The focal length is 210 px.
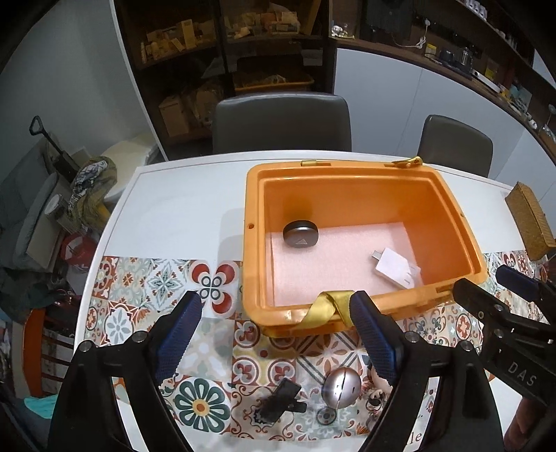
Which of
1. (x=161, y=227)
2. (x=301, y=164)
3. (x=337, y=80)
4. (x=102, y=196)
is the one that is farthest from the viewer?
(x=102, y=196)

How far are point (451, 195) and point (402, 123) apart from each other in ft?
2.62

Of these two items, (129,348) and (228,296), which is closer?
(129,348)

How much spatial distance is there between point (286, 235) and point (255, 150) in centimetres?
33.9

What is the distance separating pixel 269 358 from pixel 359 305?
0.744 feet

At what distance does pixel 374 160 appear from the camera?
0.48 meters

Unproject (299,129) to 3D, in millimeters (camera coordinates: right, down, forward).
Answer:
(64, -287, 519)

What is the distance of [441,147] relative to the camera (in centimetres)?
45.0

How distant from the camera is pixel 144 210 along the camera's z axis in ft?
1.42

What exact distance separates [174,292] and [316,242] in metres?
0.25

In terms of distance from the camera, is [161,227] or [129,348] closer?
[129,348]

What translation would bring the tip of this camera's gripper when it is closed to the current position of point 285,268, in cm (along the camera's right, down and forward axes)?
(1.6, 1.6, 20.3)

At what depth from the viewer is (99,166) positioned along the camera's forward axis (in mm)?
859

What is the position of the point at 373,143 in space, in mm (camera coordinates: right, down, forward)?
(475, -452, 894)

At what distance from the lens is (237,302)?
0.32 metres

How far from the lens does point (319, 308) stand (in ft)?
0.54

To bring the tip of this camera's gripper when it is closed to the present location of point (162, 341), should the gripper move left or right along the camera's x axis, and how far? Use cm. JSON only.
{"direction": "left", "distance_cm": 4.6}

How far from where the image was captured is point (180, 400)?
0.23 meters

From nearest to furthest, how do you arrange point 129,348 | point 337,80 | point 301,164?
point 129,348 → point 301,164 → point 337,80

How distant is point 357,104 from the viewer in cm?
71.6

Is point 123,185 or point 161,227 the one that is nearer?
point 161,227

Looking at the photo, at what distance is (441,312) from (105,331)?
627mm

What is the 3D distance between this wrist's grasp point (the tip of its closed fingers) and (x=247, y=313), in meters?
0.05

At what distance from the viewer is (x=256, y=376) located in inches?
10.14

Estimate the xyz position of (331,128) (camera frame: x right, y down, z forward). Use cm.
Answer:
(15.2, -29.4, 51.3)

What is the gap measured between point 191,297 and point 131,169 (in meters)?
1.19

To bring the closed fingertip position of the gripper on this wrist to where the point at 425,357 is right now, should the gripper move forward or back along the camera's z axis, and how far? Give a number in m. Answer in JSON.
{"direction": "back", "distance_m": 0.074}
